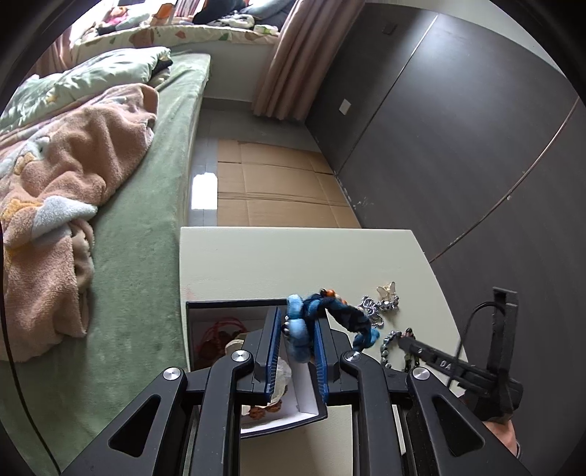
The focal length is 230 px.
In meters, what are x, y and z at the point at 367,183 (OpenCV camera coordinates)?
(0.363, -0.360, 1.056)

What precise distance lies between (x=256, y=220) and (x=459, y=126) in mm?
892

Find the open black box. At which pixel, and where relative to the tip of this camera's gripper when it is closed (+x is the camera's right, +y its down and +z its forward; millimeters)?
[234, 304], offset (-51, 8, 56)

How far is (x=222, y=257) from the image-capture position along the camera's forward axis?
26.8 cm

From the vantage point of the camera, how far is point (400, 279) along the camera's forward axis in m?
0.356

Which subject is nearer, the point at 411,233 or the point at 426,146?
the point at 411,233

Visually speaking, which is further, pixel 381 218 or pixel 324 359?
pixel 381 218

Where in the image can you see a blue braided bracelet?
(299,331)

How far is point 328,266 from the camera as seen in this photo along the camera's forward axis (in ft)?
1.049

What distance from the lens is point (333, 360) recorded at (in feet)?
0.259

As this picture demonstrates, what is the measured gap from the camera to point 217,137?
45.06 inches

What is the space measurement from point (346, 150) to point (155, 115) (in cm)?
106.9

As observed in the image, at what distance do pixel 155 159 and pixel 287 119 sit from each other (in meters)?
1.477

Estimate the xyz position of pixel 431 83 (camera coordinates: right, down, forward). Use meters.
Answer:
(0.565, -0.712, 0.599)

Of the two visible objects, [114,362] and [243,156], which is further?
[243,156]

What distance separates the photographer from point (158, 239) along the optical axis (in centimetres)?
24.8

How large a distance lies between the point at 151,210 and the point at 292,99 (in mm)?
1482

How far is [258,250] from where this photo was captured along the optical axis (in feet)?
0.959

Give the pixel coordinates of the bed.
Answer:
[147, 227]

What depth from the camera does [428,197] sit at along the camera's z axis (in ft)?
2.425
